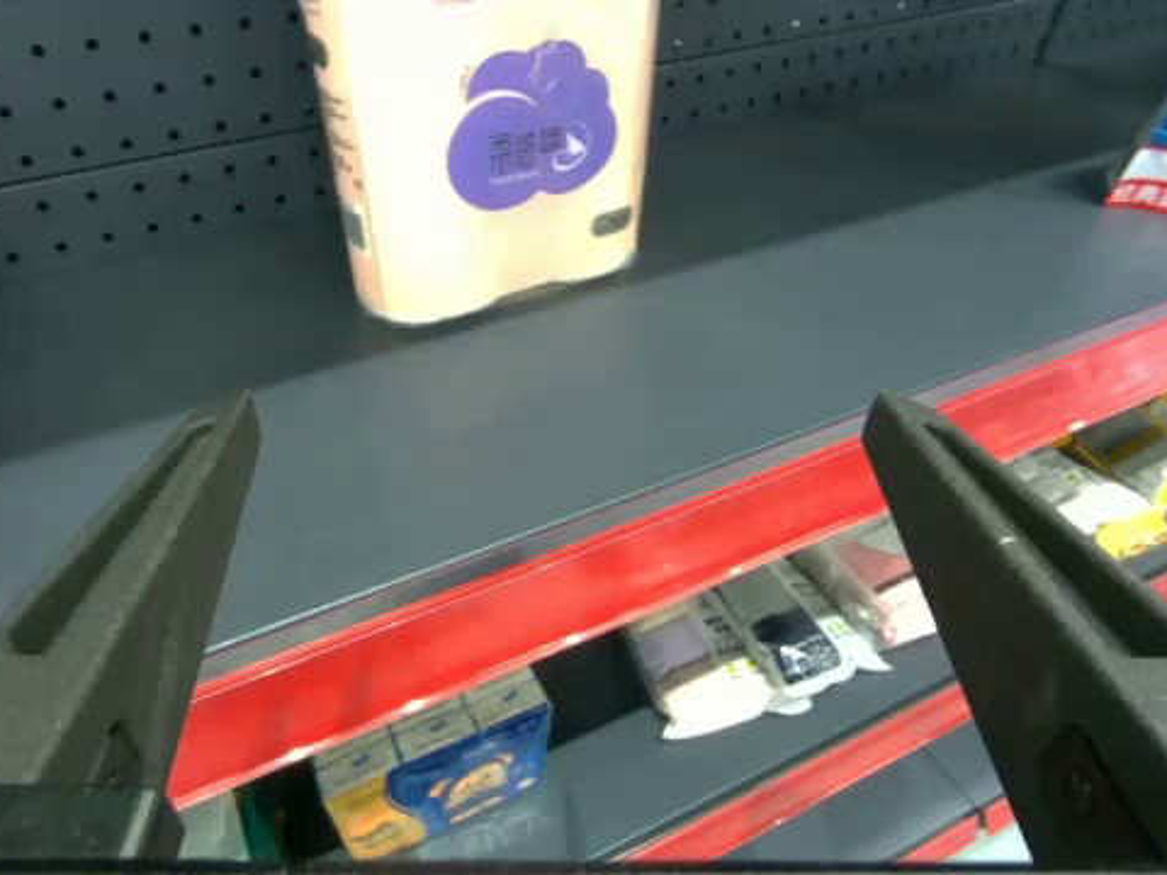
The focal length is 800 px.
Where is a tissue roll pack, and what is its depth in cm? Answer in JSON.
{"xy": [485, 93], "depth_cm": 34.0}
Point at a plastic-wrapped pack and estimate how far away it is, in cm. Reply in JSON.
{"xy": [716, 691], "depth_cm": 66.3}
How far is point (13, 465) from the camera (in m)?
0.339
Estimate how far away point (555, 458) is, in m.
0.331
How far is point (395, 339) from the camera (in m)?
0.396
